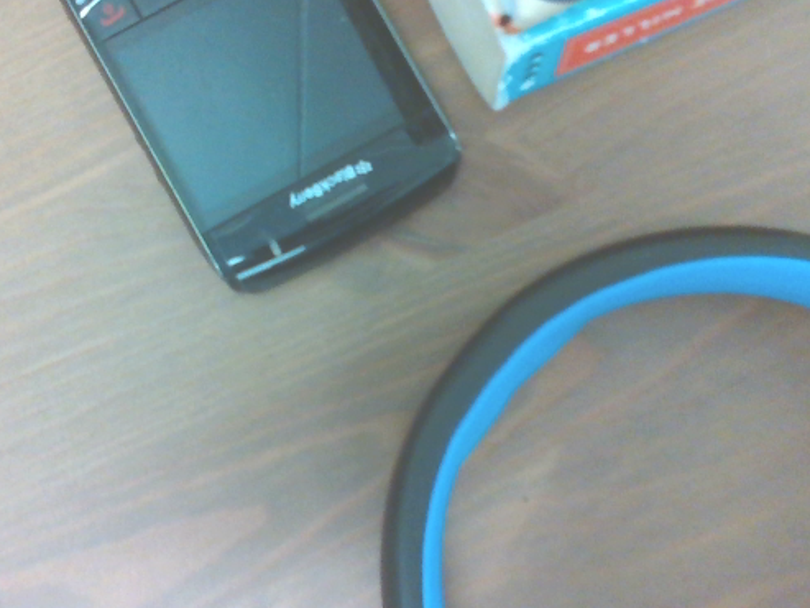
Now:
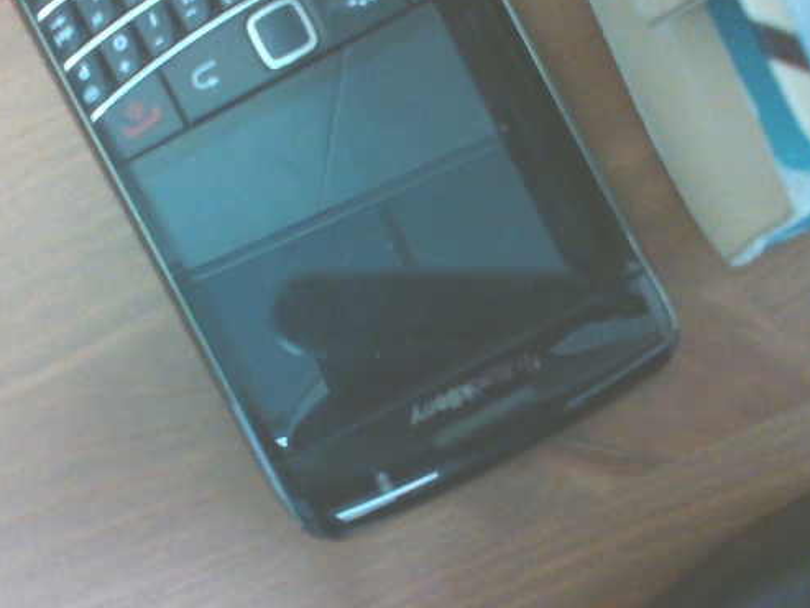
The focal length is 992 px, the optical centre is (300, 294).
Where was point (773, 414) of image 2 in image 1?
[535, 215]
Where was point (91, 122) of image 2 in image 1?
[80, 18]
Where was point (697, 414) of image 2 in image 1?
[486, 216]
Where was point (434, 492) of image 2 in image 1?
[311, 259]
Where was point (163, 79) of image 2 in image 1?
out of view
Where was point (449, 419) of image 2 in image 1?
[315, 206]
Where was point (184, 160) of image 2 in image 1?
[142, 41]
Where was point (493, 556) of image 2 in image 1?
[353, 311]
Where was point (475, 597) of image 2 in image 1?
[341, 339]
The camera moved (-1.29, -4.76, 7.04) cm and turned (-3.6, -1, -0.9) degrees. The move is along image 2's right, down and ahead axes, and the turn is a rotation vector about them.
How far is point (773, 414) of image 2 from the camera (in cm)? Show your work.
Same point in image 1: (535, 215)
Lens distortion: small
Without the rotation = (535, 215) rotated by (3.6, 1, 0.9) degrees = (557, 155)
Disparity in y = 155 - 414 = -259 px
Pixels from centre = 155 - 294 = -139 px
Depth = (focal length * move down - pixels from centre * move ahead) / disparity = (992 * (-4.76) - (-139) * 7.04) / (-259) = (-4721.92 - (-978.56)) / (-259) = -3743.36 / (-259) = 14.5 cm
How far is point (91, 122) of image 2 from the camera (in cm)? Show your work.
Same point in image 1: (80, 18)
Lens distortion: small
Without the rotation = (80, 18) rotated by (3.6, 1, 0.9) degrees = (99, -53)
Disparity in y = -53 - 122 = -175 px
Pixels from centre = -53 - 294 = -347 px
Depth = (focal length * move down - pixels from centre * move ahead) / disparity = (992 * (-4.76) - (-347) * 7.04) / (-175) = (-4721.92 - (-2442.88)) / (-175) = -2279.04 / (-175) = 13.0 cm
